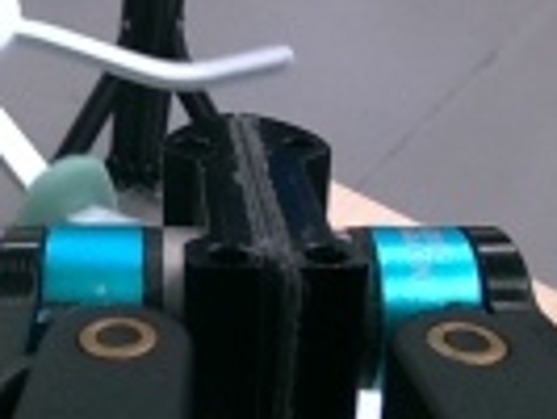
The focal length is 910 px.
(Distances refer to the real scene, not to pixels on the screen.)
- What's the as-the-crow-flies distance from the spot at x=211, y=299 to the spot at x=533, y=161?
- Looks like 2.1m.
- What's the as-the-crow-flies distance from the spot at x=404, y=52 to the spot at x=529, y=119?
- Looks like 0.4m.
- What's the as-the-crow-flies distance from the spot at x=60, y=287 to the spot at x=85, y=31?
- Looks like 2.2m.
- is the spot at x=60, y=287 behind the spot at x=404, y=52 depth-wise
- nope
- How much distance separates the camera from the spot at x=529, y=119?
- Somewhere near 2.2m.
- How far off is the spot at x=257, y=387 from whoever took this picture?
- I'd estimate 0.1m.
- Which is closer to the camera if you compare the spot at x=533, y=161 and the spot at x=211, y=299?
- The spot at x=211, y=299 is closer.
